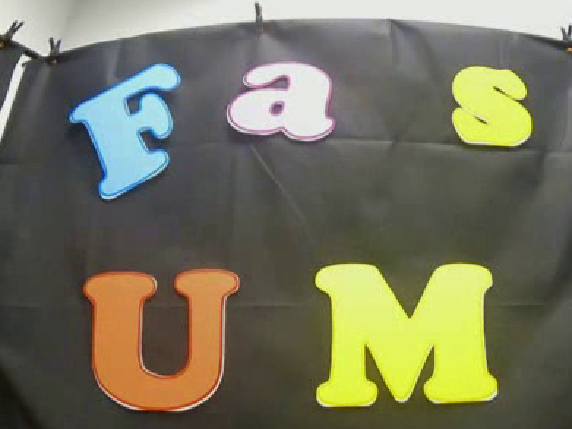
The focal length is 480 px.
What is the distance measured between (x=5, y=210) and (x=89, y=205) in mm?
205

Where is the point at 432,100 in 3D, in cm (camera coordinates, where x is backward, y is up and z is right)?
(-95.2, 29.4, 29.8)

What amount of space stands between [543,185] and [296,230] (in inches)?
20.24

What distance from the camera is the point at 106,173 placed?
93.6 cm

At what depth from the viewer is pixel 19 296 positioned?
82.4 cm

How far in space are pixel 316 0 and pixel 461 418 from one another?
3.802ft

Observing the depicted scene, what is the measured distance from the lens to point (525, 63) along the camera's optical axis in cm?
98.9

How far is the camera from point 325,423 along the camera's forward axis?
721 mm

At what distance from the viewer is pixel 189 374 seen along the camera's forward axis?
2.535 ft

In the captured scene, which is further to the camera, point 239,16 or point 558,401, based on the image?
point 239,16

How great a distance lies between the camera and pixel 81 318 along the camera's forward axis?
2.717 feet

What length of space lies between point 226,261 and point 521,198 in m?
0.59

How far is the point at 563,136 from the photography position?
0.90 m

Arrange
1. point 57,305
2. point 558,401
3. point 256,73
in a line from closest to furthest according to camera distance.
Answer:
1. point 558,401
2. point 57,305
3. point 256,73

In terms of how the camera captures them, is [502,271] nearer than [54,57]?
Yes

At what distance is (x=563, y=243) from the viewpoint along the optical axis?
799 mm

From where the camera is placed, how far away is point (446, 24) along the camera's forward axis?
3.428ft

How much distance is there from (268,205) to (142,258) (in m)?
0.26

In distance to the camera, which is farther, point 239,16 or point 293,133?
point 239,16

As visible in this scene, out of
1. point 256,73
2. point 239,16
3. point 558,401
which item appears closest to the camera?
point 558,401

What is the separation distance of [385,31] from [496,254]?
2.142 feet

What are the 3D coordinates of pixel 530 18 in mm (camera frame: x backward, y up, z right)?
(-1070, 674, 620)

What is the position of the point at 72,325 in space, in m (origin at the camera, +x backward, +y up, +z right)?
(-0.820, -0.216, -0.421)
